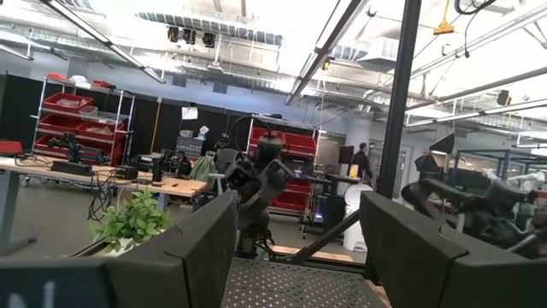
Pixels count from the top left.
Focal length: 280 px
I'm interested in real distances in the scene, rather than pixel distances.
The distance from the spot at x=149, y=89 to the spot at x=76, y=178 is 11.7 ft.
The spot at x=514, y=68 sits 11.3 ft from the camera.
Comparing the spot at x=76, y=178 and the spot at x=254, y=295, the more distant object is the spot at x=76, y=178.
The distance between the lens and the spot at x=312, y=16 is 11.1 ft.
